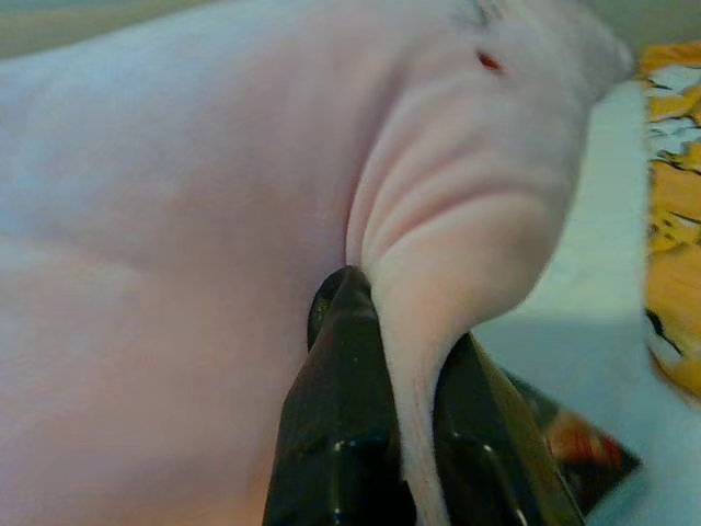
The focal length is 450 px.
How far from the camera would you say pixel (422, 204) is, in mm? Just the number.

91

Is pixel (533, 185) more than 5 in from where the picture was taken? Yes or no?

No.

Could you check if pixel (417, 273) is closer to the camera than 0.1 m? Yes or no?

Yes.

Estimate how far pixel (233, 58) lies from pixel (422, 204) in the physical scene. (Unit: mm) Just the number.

59

